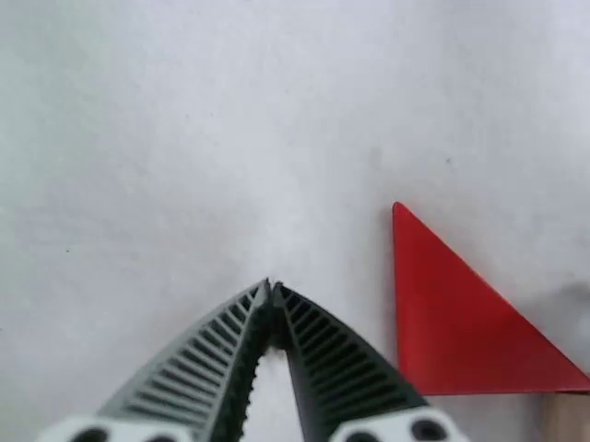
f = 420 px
Measured from the camera, the surface at (347, 292) is 14.9 centimetres away.
Seen from the camera, the surface at (320, 395) lies at a depth of 8.7 centimetres.
The surface at (492, 192) appears at a camera distance of 15.2 centimetres.
The real-world distance between the surface at (286, 34) and the surface at (516, 401) is approximately 15.6 centimetres.
